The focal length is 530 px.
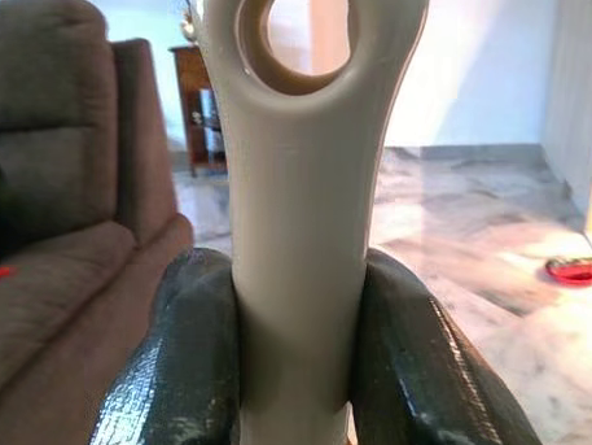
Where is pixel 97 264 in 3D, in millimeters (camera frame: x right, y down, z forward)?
(-326, 68, 843)

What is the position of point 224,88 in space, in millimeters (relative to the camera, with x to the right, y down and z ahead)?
(-9, -17, 66)

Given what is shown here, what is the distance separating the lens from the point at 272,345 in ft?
0.263

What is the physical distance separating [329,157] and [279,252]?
15mm

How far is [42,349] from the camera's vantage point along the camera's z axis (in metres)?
0.754

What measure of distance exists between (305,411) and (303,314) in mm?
21

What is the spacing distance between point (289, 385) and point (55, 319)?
784mm

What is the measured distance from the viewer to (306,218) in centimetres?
7.0

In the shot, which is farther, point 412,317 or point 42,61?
point 42,61

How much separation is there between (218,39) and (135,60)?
100.6 cm

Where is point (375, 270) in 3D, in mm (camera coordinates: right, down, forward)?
(13, 8, 87)

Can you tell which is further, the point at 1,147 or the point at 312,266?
the point at 1,147

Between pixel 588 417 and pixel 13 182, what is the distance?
1.228 metres

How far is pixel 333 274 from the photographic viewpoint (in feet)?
0.246

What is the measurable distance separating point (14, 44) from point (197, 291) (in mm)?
917

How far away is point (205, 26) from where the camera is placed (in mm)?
63

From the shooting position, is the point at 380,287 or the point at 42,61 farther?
the point at 42,61

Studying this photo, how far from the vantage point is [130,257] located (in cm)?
94.1

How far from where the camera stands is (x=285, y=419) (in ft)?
0.288

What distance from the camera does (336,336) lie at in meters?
0.080

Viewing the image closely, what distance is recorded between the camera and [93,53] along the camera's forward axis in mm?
869
